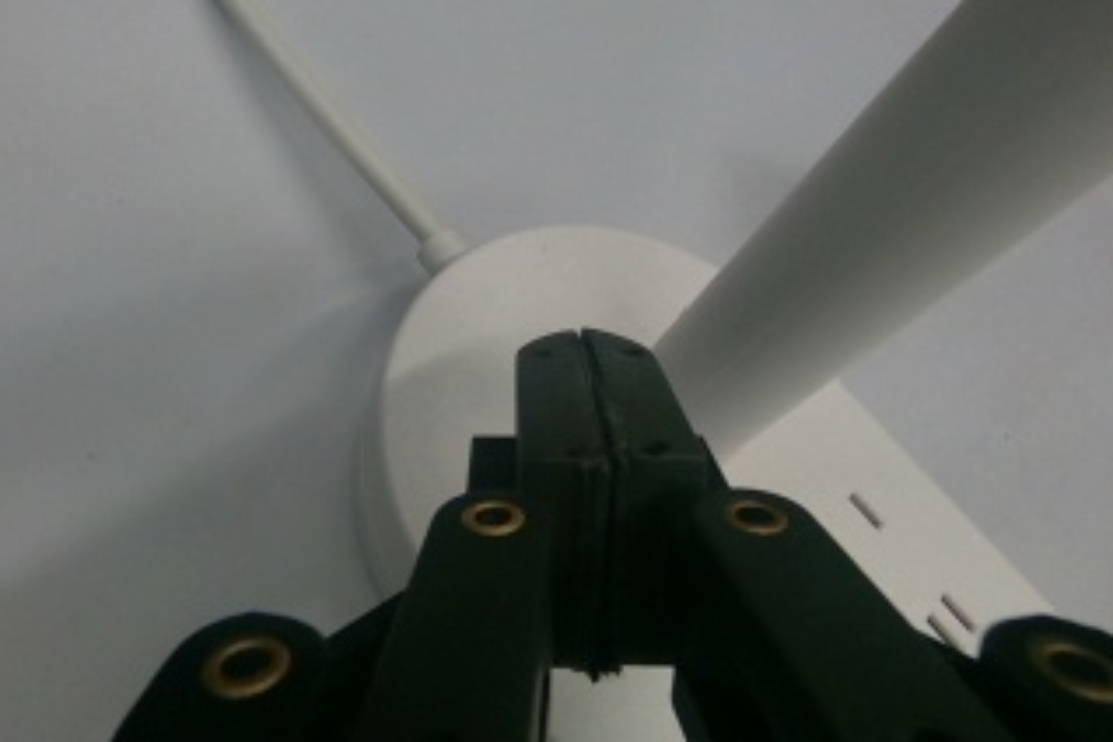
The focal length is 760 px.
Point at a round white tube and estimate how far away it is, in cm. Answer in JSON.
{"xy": [1093, 43], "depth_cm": 6.2}
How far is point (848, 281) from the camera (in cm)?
8.7
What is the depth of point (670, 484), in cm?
7.5
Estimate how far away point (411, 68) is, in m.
0.217
